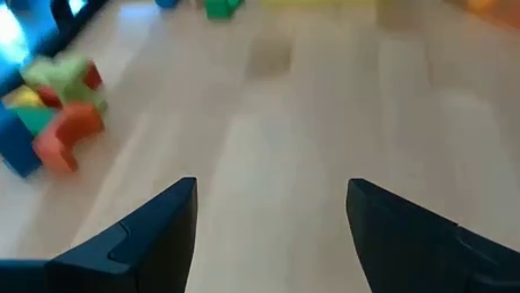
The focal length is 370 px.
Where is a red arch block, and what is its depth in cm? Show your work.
Location: (78, 123)
Edges: (47, 166), (90, 104)
Span in the image = √((90 - 47)² + (166 - 104)²) = 75 px
Real span ≈ 6.8 cm
Distance from the camera = focal length × real span / span in the image = 370 × 6.8 / 75 = 33.5 cm
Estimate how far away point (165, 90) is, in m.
0.40
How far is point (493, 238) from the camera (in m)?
0.25
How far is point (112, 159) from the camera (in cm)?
34.0
